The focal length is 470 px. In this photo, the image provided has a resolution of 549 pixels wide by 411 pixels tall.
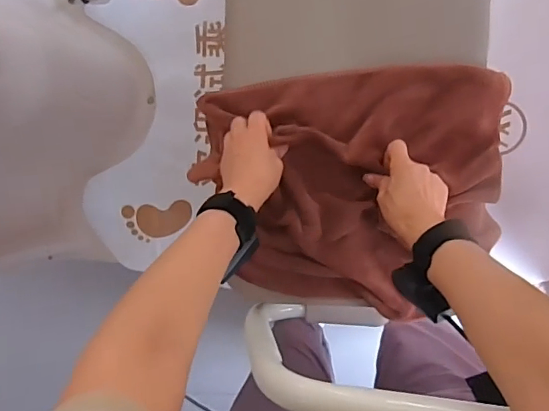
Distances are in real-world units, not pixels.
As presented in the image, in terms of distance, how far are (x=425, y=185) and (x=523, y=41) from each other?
69.0cm

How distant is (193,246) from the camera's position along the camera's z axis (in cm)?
40.9

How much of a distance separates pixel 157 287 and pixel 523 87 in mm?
962

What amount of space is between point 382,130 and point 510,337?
30.1 cm

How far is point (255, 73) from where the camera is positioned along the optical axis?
599 mm

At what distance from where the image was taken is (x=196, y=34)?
100.1 centimetres

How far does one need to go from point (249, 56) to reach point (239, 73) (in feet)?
0.082

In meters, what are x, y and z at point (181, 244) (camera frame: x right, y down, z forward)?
(-0.080, 0.033, 0.404)

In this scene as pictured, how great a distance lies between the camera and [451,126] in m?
0.576

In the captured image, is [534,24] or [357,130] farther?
[534,24]

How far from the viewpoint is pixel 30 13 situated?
3.152 ft

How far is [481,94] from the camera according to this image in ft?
1.870

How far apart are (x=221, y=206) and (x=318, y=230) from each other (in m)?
0.175

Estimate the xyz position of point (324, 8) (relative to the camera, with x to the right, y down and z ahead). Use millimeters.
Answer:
(60, -237, 564)

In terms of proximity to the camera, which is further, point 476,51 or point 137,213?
point 137,213

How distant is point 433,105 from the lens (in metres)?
0.574

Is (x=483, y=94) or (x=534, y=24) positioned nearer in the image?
(x=483, y=94)

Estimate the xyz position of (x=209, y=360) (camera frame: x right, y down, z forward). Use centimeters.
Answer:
(-12.7, 30.3, 92.0)

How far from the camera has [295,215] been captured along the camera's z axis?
583 mm

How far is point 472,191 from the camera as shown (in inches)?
22.60

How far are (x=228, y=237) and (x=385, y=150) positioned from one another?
24.4 centimetres
